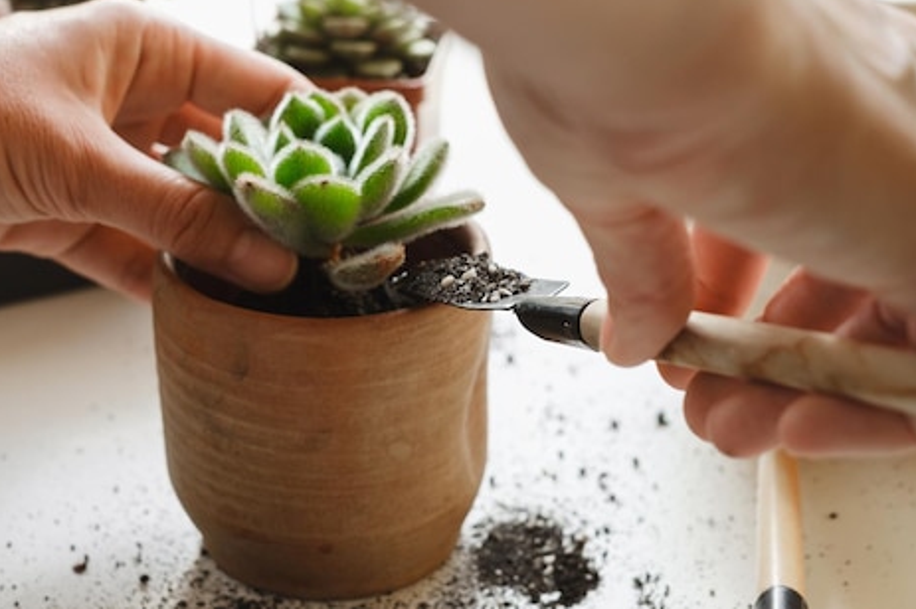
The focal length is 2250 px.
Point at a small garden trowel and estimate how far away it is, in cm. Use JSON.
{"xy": [804, 358], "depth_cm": 53.1}
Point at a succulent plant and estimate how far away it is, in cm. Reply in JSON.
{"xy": [333, 178], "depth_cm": 63.4}
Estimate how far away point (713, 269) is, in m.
0.633
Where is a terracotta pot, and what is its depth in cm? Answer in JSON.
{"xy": [323, 435], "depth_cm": 64.3}
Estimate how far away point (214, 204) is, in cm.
66.0
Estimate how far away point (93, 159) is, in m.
0.672
